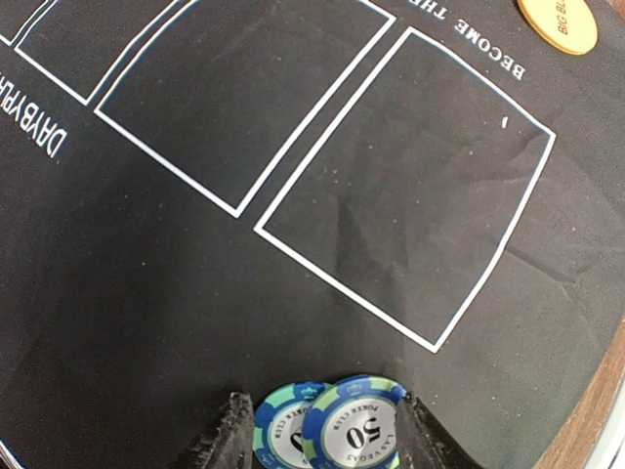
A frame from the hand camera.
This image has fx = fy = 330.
pixel (390, 406) range from camera	9.4 cm
pixel (389, 30) camera distance	10.3 cm
pixel (432, 225) z distance from camera	10.1 cm
